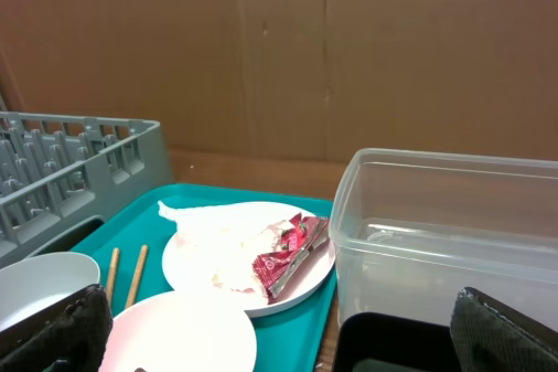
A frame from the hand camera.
[request] Tell me where the crinkled red wrapper is, measured from the fingertips: x, y, z in metres, camera axes x right, y down, z forward.
[reply] -0.007, 0.050, 0.240
